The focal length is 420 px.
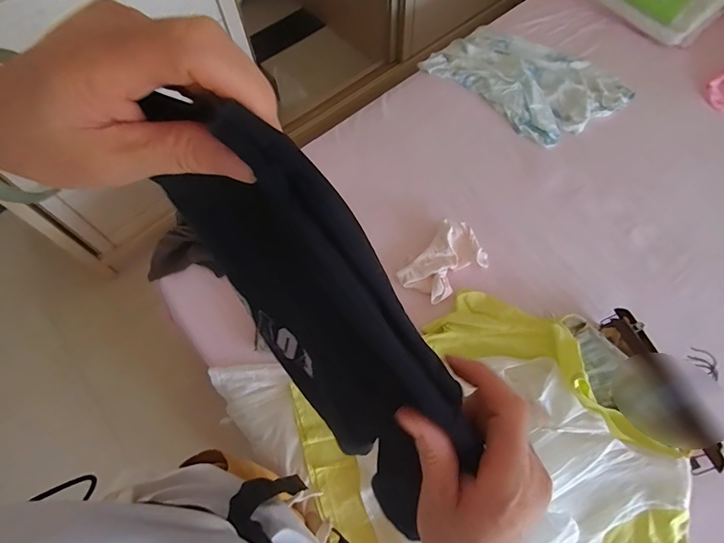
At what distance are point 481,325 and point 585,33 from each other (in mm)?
1097

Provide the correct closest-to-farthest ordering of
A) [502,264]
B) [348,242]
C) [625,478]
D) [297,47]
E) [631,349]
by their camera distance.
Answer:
[348,242]
[625,478]
[631,349]
[502,264]
[297,47]

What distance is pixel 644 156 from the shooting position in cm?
112.1

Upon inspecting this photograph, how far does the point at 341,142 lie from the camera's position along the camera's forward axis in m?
1.25

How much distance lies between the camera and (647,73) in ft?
4.09

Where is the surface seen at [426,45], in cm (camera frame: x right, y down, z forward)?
(28.7, -100.5, 187.5)

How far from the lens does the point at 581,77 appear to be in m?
1.26

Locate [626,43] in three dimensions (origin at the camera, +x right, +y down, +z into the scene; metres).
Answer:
(0.826, -0.711, 1.313)

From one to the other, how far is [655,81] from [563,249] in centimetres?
64.2

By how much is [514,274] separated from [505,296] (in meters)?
0.07

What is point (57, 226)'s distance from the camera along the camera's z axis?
4.347 feet

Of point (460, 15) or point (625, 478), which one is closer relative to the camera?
point (625, 478)

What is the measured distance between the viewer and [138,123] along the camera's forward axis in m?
0.16

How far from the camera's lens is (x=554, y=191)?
43.65 inches

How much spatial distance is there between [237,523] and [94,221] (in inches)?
52.72

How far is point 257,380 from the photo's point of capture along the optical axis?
0.92m

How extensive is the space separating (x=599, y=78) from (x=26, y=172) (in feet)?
4.84

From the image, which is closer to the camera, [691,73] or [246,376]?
[246,376]

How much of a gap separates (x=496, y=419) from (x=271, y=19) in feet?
8.22

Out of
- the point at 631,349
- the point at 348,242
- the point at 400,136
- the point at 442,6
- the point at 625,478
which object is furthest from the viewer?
the point at 442,6

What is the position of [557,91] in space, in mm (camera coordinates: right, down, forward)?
(575, -528, 1235)

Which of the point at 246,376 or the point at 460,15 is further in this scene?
the point at 460,15

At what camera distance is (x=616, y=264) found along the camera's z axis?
1.02m
